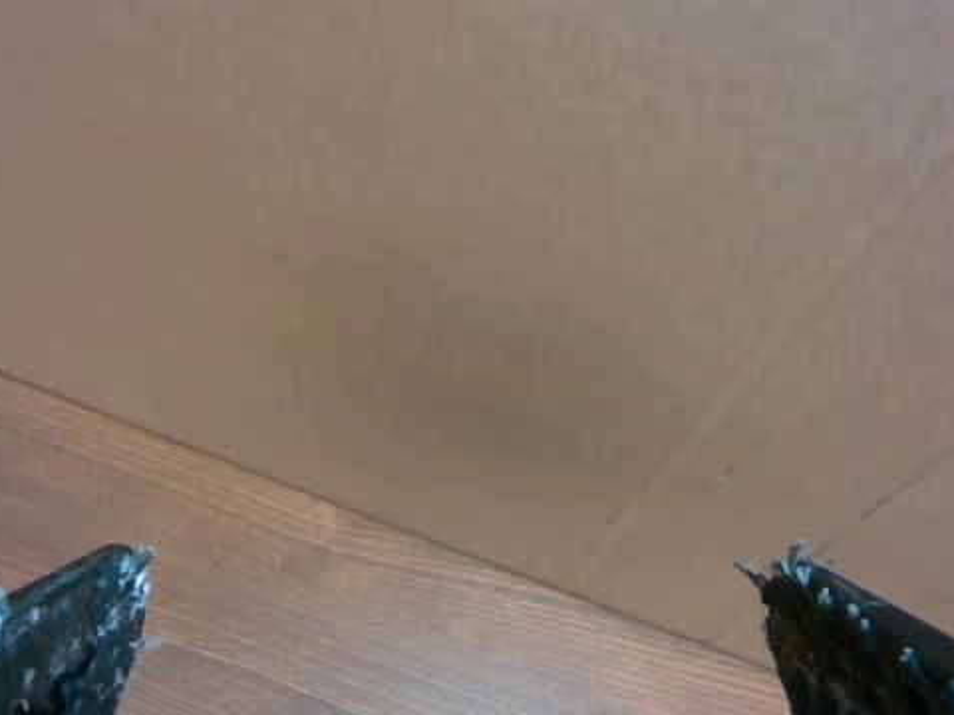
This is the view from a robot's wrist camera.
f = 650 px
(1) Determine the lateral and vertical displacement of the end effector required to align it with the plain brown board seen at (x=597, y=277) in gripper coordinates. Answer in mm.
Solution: Shift 78 mm right and 54 mm down.
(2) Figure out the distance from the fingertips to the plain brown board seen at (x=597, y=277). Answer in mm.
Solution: 313 mm, roughly.
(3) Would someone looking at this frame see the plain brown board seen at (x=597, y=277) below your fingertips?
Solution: No.
